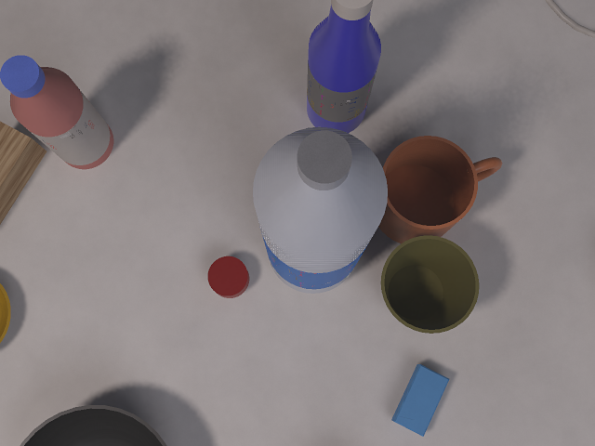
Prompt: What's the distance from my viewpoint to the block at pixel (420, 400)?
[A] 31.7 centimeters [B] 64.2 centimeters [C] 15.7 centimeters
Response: B

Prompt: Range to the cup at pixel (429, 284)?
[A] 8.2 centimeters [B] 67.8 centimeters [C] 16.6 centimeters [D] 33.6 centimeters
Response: B

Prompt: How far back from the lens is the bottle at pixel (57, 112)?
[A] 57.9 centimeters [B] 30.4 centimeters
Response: A

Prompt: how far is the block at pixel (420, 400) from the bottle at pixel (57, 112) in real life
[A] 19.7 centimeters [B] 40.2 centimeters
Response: B

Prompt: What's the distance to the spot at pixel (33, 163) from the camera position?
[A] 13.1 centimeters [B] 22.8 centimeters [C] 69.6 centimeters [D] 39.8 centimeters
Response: C

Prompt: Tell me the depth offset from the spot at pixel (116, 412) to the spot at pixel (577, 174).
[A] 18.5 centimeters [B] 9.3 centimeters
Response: B

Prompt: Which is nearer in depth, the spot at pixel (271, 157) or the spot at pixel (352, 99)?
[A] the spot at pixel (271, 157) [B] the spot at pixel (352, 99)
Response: A

